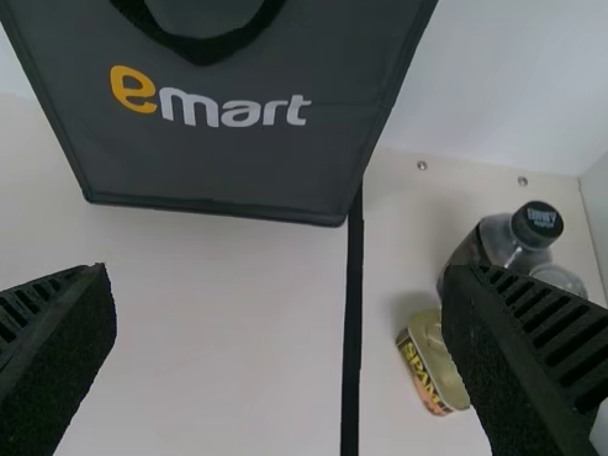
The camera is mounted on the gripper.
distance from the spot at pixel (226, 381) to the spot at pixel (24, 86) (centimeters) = 43
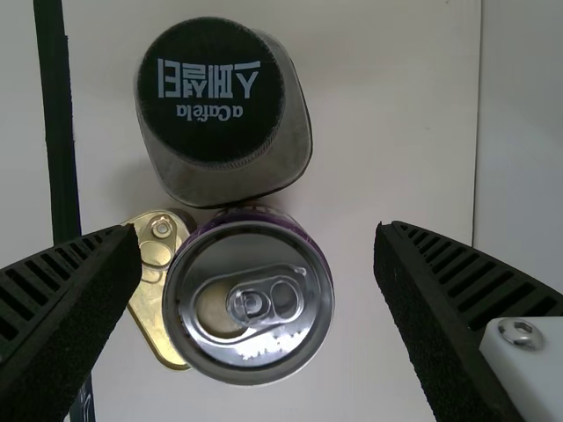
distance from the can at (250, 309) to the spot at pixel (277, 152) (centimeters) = 5
